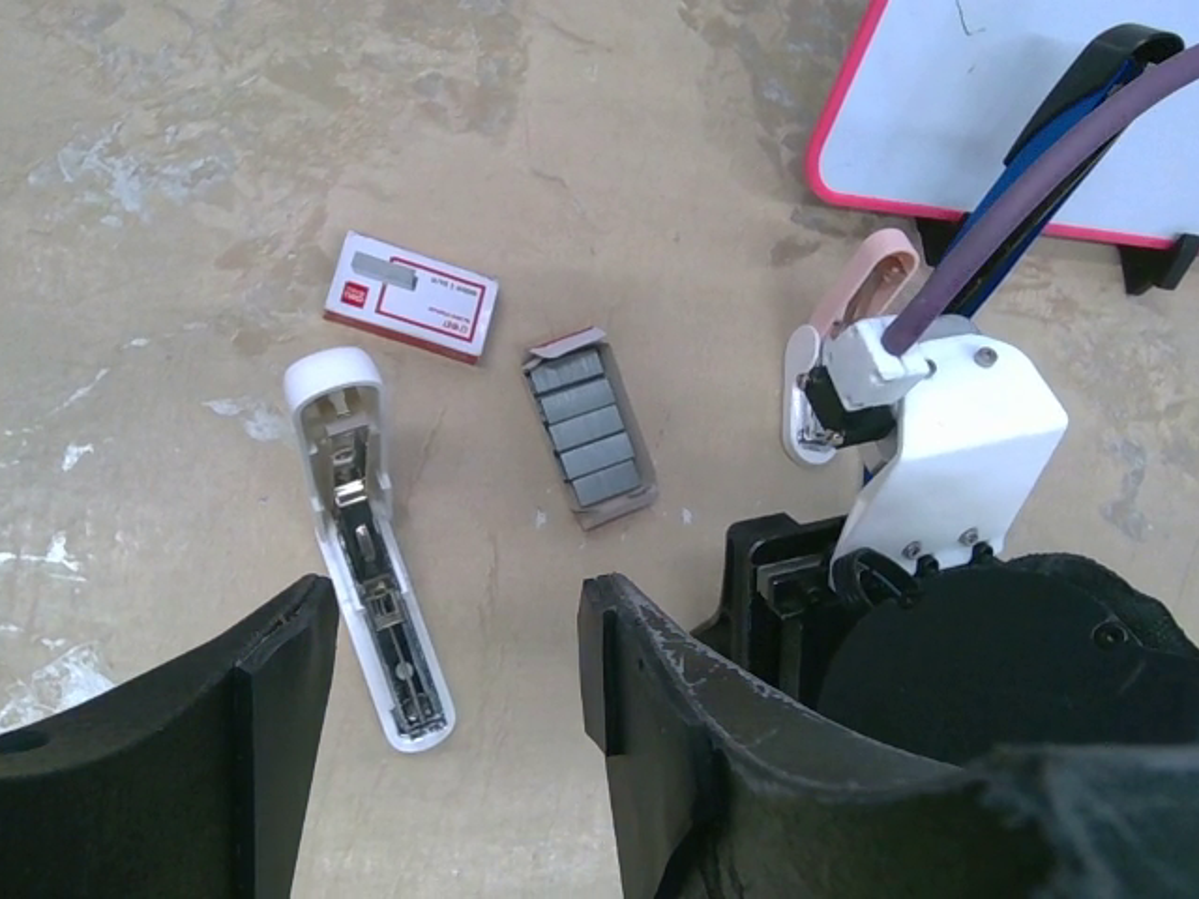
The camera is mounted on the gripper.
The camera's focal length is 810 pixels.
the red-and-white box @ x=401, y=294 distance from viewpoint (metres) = 0.341
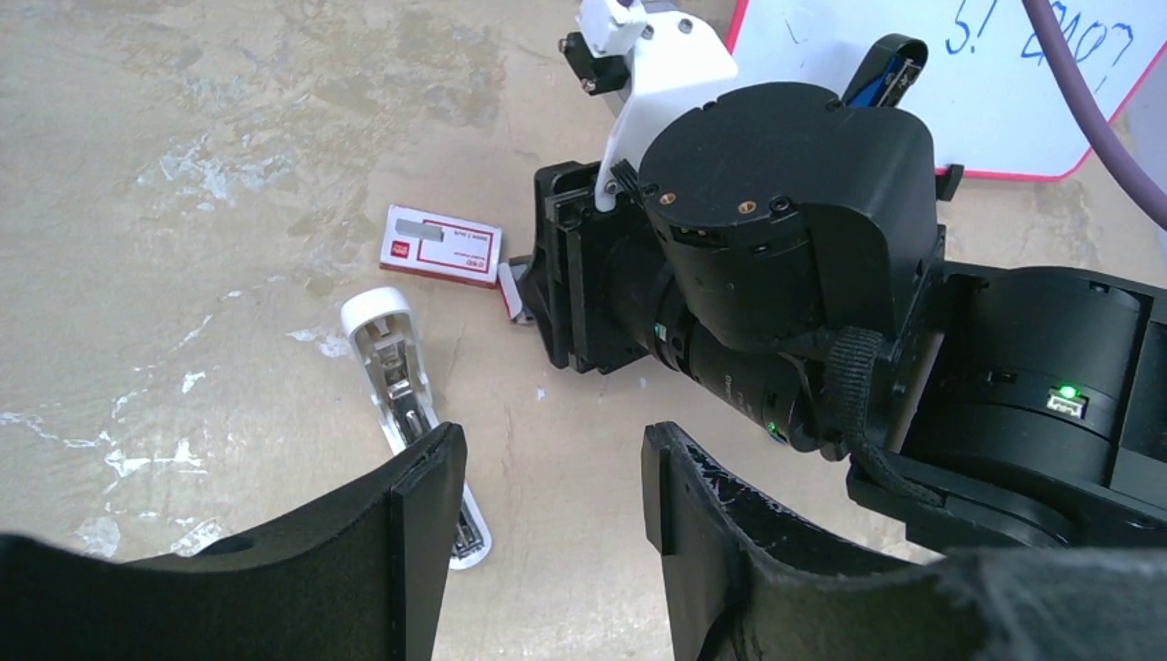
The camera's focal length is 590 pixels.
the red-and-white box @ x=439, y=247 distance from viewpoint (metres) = 0.354
